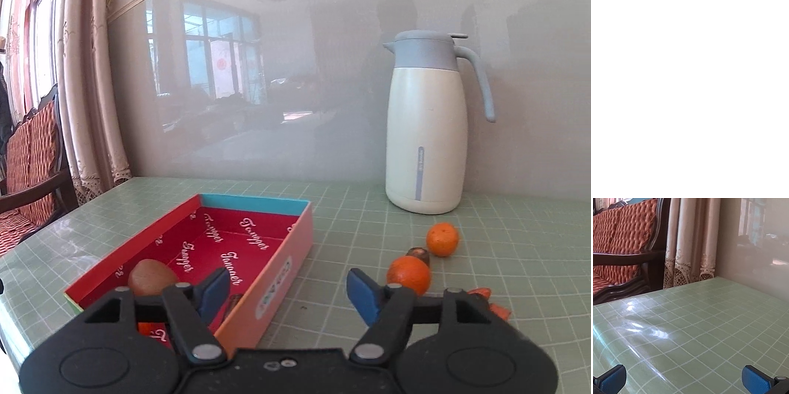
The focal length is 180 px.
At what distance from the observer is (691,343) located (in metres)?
0.309

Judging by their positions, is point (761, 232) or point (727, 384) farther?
point (761, 232)

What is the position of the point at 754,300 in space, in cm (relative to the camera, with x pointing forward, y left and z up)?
(53.9, -19.3, -0.9)

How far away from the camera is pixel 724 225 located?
0.730m

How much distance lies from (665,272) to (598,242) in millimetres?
908

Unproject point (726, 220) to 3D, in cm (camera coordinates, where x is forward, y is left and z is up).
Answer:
(71.8, -14.7, 32.0)

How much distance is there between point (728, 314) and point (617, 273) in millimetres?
799

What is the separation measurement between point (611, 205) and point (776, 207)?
136.2 cm

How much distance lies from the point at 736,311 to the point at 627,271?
26.01 inches

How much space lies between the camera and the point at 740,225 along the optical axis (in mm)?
678

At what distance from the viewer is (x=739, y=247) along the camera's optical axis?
701mm

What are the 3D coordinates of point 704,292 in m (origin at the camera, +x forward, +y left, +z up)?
(0.548, -0.040, 0.012)

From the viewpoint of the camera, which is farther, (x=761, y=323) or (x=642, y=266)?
(x=642, y=266)

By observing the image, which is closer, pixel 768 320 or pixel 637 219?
pixel 768 320

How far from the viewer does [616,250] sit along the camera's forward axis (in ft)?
3.496

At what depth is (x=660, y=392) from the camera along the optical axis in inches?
7.87

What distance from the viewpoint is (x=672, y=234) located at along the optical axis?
72.4 cm

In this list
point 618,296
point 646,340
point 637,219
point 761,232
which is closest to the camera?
point 646,340

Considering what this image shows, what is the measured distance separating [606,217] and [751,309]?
1362mm

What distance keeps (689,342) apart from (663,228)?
66.1 cm

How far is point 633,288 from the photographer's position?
82.8cm

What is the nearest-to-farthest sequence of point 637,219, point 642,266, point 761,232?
point 761,232 < point 642,266 < point 637,219

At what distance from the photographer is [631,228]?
0.965 metres
